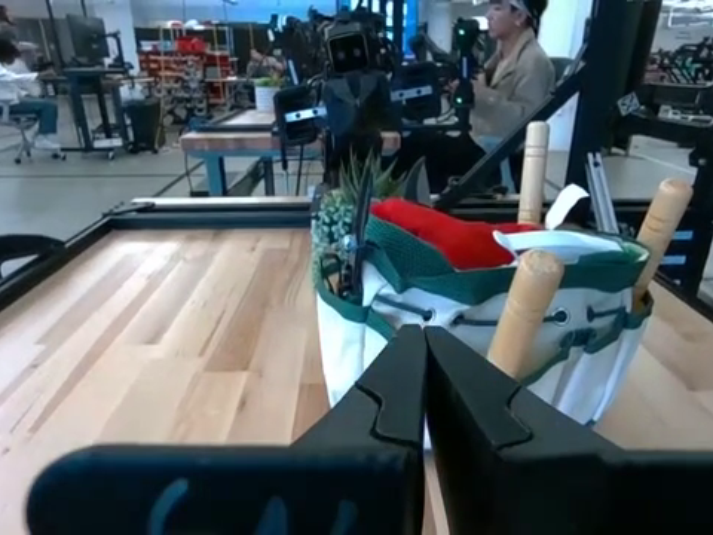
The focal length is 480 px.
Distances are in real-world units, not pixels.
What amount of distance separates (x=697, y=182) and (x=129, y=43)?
459.3 centimetres

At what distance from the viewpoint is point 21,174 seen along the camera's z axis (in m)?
4.175

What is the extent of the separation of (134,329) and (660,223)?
0.441 m

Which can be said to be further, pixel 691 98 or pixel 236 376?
pixel 691 98

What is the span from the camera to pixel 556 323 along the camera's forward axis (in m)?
0.280

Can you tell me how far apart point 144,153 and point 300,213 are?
4.507 m

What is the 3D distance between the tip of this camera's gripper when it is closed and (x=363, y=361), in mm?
212

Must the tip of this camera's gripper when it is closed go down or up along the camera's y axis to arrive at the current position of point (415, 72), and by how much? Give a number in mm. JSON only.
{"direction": "up", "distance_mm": 246}

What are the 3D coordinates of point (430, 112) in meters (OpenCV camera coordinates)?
(0.088, -0.184, 0.569)

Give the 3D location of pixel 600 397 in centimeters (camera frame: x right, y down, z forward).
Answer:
(16.8, 8.9, 31.9)

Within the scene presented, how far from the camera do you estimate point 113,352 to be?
0.425 m

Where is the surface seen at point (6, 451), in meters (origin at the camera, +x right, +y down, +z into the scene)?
(-0.228, 0.120, 0.322)

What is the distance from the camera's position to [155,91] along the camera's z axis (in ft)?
14.316

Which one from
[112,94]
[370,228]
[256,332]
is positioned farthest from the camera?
[112,94]

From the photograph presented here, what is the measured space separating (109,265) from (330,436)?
0.618 metres

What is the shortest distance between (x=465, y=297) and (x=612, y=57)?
578 mm

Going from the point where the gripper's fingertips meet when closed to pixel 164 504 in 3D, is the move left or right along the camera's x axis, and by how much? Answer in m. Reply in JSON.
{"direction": "left", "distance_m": 0.030}

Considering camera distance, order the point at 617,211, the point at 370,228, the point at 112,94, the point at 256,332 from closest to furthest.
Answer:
1. the point at 370,228
2. the point at 256,332
3. the point at 617,211
4. the point at 112,94

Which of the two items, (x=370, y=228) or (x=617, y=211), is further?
(x=617, y=211)

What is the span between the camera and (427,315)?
0.935 ft

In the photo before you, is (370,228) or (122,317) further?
(122,317)

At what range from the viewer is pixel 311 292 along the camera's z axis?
1.732ft

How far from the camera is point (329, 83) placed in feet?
1.790

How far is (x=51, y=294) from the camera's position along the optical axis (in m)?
0.529

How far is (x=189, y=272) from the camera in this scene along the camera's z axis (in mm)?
578

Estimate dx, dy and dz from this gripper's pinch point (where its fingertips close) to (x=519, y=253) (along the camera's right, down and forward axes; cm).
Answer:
(8.3, -2.9, 17.9)

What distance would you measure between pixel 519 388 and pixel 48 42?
5182 millimetres
